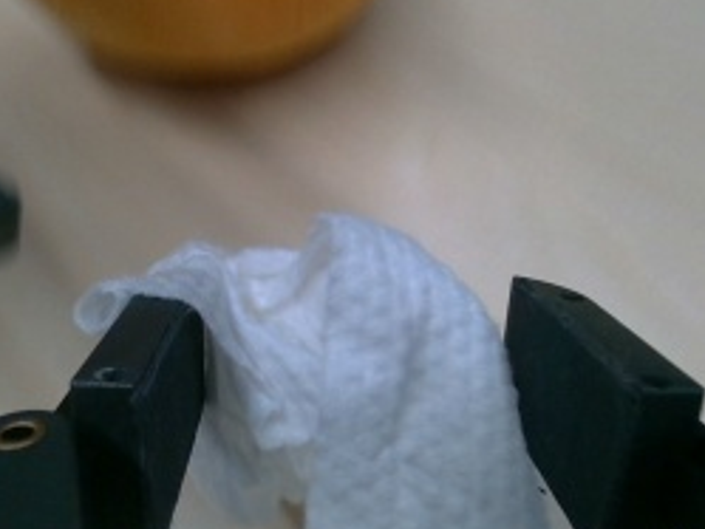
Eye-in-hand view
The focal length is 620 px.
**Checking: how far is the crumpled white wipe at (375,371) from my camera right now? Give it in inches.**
about 2.9 inches

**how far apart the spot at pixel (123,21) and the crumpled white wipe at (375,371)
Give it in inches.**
about 6.3 inches

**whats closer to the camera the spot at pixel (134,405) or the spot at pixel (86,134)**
the spot at pixel (134,405)

